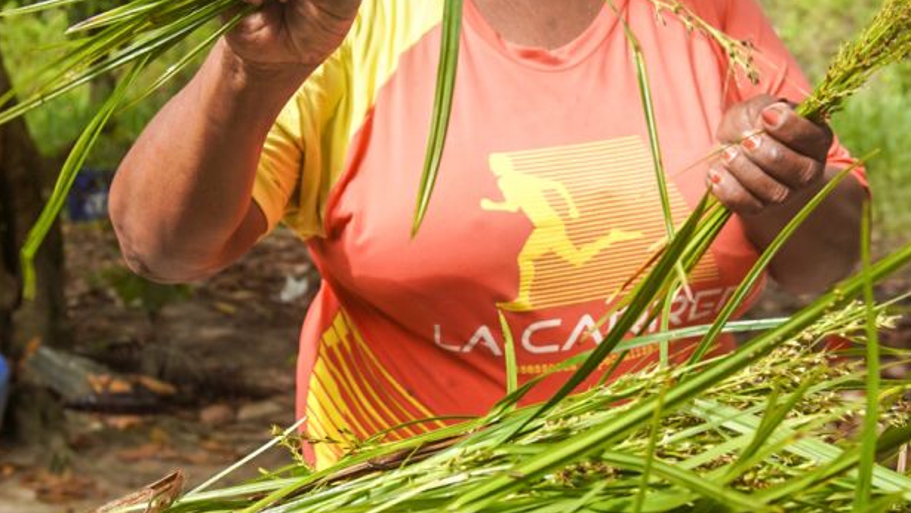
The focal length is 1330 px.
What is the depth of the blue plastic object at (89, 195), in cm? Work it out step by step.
Edges: (88, 167), (88, 222)
Actual size: about 36.4 cm
Size in pixels = 222 - 167 = 55 px
Depth = focal length * actual size / size in pixels = 1330 * 36.4 / 55 = 880.2 cm
